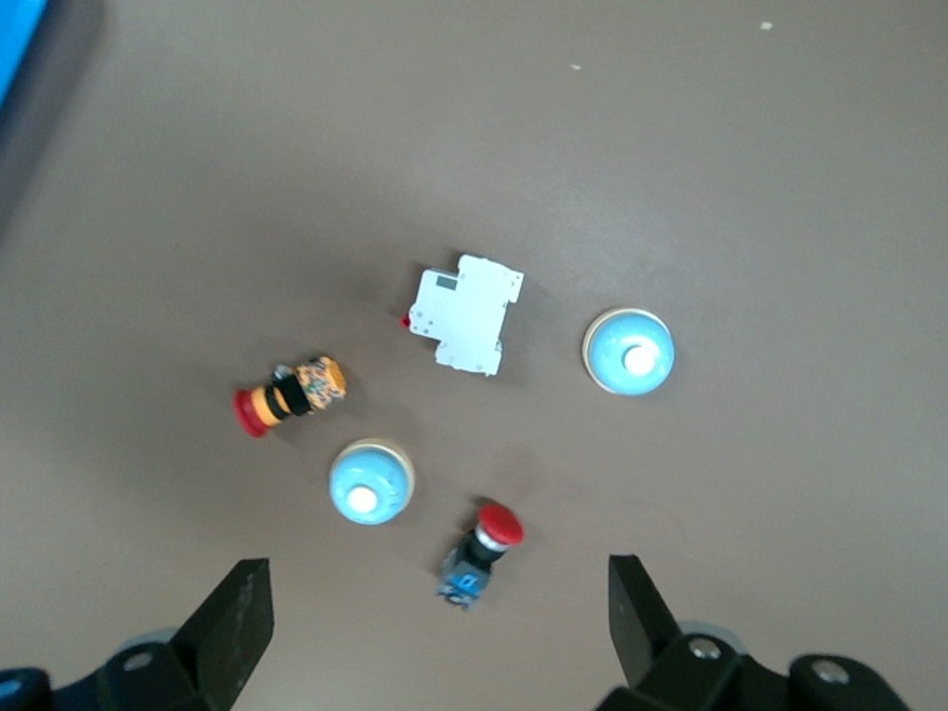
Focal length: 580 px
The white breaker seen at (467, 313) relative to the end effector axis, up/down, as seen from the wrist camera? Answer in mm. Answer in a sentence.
The TCP, moving up or down in the tool frame to center on the white breaker seen at (467, 313), needs to go 63 mm up.
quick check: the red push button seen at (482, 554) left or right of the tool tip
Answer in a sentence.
With the gripper as reference, the red push button seen at (482, 554) sits to the right.
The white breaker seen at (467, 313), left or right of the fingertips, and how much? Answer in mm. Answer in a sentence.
Measured left/right from the fingertips, the white breaker seen at (467, 313) sits 6 mm right.
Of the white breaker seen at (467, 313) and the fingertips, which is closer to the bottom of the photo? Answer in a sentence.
The fingertips are closer to the bottom edge than the white breaker seen at (467, 313).
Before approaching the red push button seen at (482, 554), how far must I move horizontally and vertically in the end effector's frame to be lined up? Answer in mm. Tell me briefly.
The gripper should go 17 mm right and 117 mm down.
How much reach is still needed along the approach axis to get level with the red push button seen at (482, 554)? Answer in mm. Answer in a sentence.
Depth-wise, along the approach, the red push button seen at (482, 554) lies in front of the fingers by 252 mm.
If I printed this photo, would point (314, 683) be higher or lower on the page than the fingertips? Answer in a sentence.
In the photo, point (314, 683) appears lower than the fingertips.
